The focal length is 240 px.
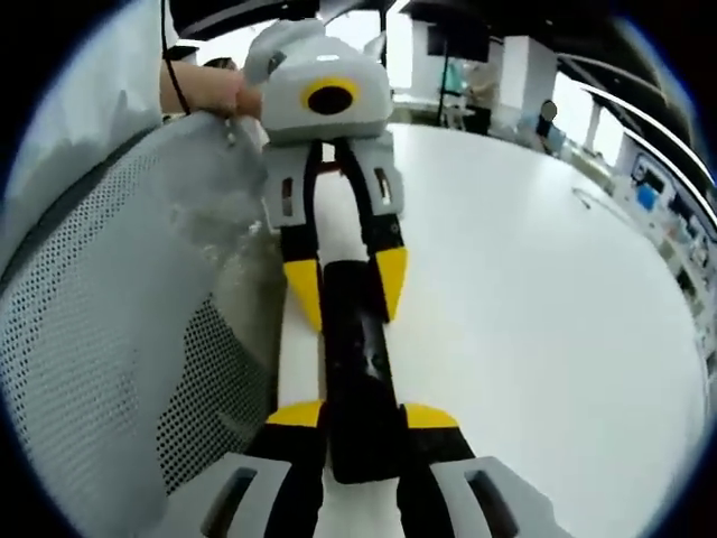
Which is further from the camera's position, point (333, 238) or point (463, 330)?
point (333, 238)

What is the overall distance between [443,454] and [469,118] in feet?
7.904

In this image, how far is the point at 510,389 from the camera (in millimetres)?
127

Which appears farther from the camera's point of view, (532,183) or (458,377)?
(532,183)

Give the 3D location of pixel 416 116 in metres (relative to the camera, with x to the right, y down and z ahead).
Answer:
(0.524, -1.620, 1.760)

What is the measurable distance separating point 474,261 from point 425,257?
50 millimetres

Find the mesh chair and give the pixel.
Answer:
(101, 325)

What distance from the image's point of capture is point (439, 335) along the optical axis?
6.19 inches

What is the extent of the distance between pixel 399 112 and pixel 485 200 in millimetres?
2167

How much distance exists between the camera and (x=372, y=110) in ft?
0.333

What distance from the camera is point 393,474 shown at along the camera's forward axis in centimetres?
8.4

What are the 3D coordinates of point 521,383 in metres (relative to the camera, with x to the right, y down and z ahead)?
(0.113, 0.067, 0.128)

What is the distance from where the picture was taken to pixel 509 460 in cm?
9.6

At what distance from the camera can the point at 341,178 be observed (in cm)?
31.9

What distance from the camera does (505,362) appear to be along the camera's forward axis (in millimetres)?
140

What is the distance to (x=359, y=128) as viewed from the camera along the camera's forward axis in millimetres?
117

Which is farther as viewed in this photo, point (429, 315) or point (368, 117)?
point (429, 315)

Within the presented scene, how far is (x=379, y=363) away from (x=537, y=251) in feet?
0.776
